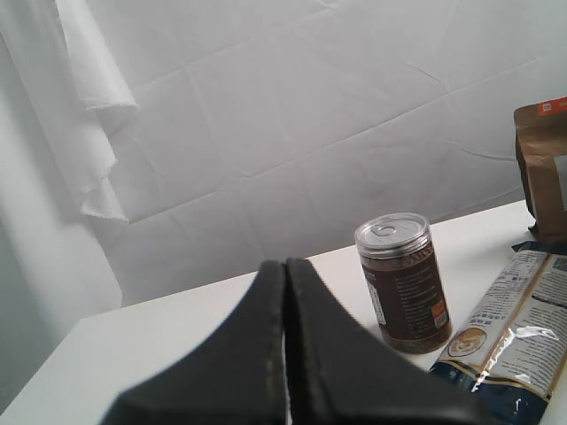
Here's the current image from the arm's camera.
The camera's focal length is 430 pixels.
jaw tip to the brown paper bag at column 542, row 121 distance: 0.335 m
